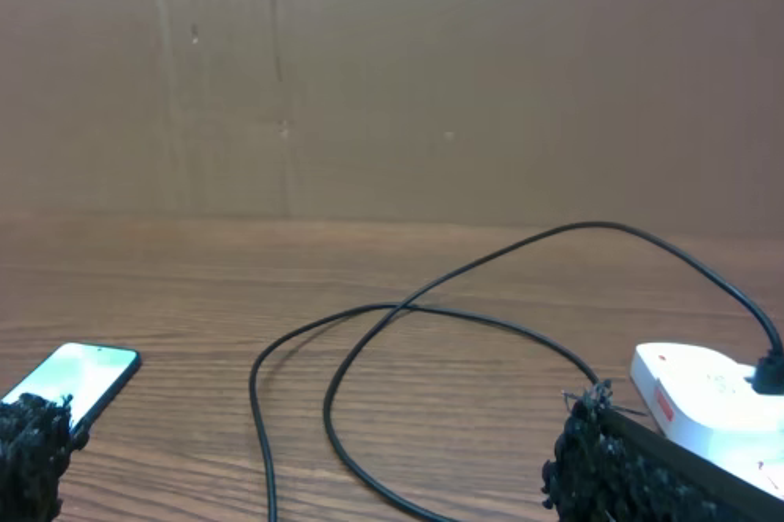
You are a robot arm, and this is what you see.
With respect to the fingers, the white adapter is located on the right.
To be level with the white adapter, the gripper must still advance 123 millimeters.
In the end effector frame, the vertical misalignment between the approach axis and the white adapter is 127 millimeters down.
